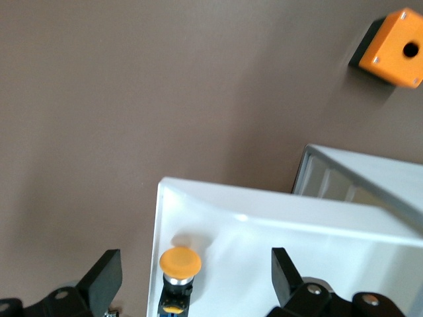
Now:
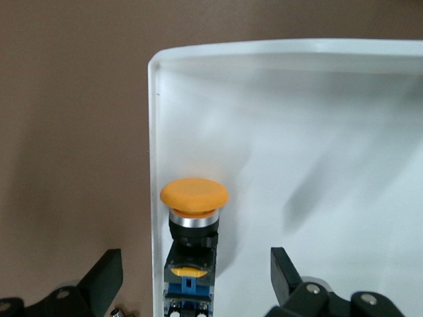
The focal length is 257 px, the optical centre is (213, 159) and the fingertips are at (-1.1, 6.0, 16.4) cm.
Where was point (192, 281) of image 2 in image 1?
[174, 314]
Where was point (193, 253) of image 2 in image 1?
[177, 297]
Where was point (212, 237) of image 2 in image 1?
[189, 289]
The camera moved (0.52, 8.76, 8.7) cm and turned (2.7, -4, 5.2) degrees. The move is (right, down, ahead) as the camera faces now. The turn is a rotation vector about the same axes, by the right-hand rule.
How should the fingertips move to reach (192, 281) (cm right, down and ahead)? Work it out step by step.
Same point in image 1: (174, 314)
Lens distortion: small
Without the rotation = (174, 314) rotated by (-2.7, 4, -5.2) degrees = (206, 332)
Parallax in y = 332 − 281 = 51 px
Pixels from centre = 332 − 159 = 173 px
Depth = (focal length × move down − pixels from centre × move ahead) / parallax = (257 × 8.76 − 173 × 8.7) / 51 = (2251.32 − 1505.1) / 51 = 746.22 / 51 = 14.6 cm
Right of the camera = (x − centre x) × depth / focal length = (192 − 213) × 14.6 / 257 = -1.2 cm
Down from the camera = (y − centre y) × depth / focal length = (281 − 159) × 14.6 / 257 = 6.9 cm
From the fingertips = (right, down, depth) − fingertips = (-1.2, 6.9, 14.6) − (-1.1, 6.0, 16.4) = (-0.1, 0.9, -1.8) cm
Between the fingers? yes
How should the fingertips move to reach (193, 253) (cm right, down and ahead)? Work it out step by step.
Same point in image 1: (177, 297)
Lens distortion: small
Without the rotation = (177, 297) rotated by (-2.7, 4, -5.2) degrees = (208, 314)
Parallax in y = 314 − 253 = 61 px
Pixels from centre = 314 − 159 = 155 px
Depth = (focal length × move down − pixels from centre × move ahead) / parallax = (257 × 8.76 − 155 × 8.7) / 61 = (2251.32 − 1348.5) / 61 = 902.82 / 61 = 14.8 cm
Right of the camera = (x − centre x) × depth / focal length = (193 − 213) × 14.8 / 257 = -1.2 cm
Down from the camera = (y − centre y) × depth / focal length = (253 − 159) × 14.8 / 257 = 5.4 cm
From the fingertips = (right, down, depth) − fingertips = (-1.2, 5.4, 14.8) − (-1.1, 6.0, 16.4) = (-0.1, -0.6, -1.6) cm
Between the fingers? yes
